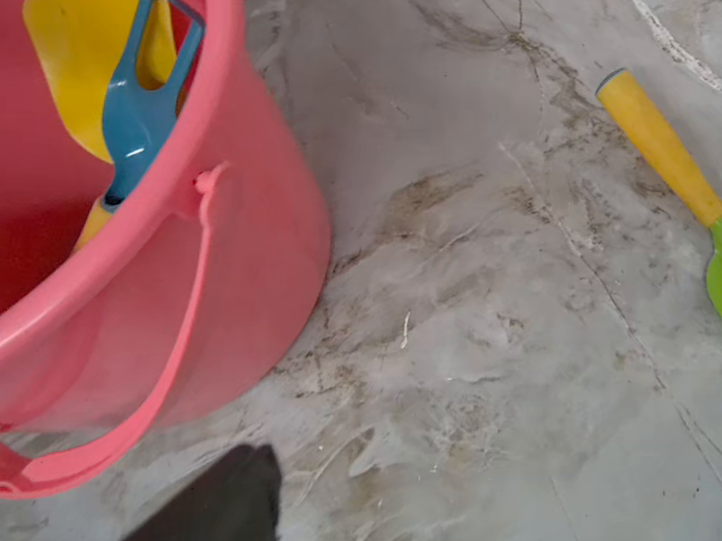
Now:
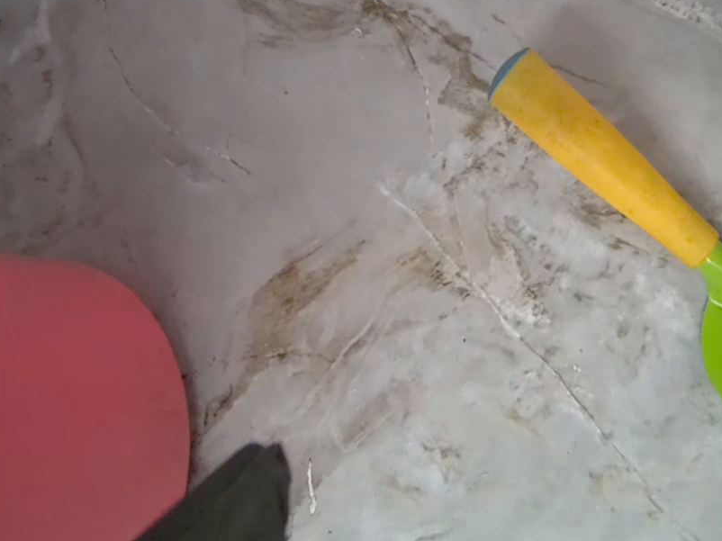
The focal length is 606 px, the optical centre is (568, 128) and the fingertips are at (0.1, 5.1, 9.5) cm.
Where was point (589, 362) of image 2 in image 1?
[626, 280]
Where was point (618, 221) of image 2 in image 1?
[660, 195]
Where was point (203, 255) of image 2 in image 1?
[361, 161]
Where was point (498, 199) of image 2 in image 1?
[580, 167]
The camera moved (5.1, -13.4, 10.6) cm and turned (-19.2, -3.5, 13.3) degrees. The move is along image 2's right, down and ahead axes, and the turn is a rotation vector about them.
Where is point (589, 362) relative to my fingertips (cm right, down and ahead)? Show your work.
In image 1: (626, 280)
Lens distortion: small
With the camera's turn undone = (626, 280) rotated by (19.2, 3.5, -13.3) degrees = (672, 54)
Parallax in y = 54 − 362 = -308 px
Pixels from centre = 54 − 128 = -74 px
Depth = (focal length × move down − pixels from centre × move ahead) ÷ parallax = (606 × (-13.4) − (-74) × 10.6) ÷ (-308) = (-8120.4 − (-784.4)) ÷ (-308) = -7336 ÷ (-308) = 23.8 cm
Right of the camera ≈ 0.8 cm
Down from the camera ≈ 8.6 cm
From the fingertips = (right, down, depth) − fingertips = (0.8, 8.6, 23.8) − (0.1, 5.1, 9.5) = (0.7, 3.5, 14.3) cm
Between the fingers? no
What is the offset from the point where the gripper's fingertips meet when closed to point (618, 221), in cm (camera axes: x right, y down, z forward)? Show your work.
In image 1: (660, 195)
Lens distortion: small
With the camera's turn undone = (660, 195) rotated by (19.2, 3.5, -13.3) degrees = (690, -38)
Parallax in y = -38 − 221 = -259 px
Pixels from centre = -38 − 128 = -166 px
Depth = (focal length × move down − pixels from centre × move ahead) ÷ parallax = (606 × (-13.4) − (-166) × 10.6) ÷ (-259) = (-8120.4 − (-1759.6)) ÷ (-259) = -6360.8 ÷ (-259) = 24.6 cm
Right of the camera ≈ 2.1 cm
Down from the camera ≈ 3.5 cm
From the fingertips = (right, down, depth) − fingertips = (2.1, 3.5, 24.6) − (0.1, 5.1, 9.5) = (2.0, -1.6, 15.1) cm
Between the fingers? no
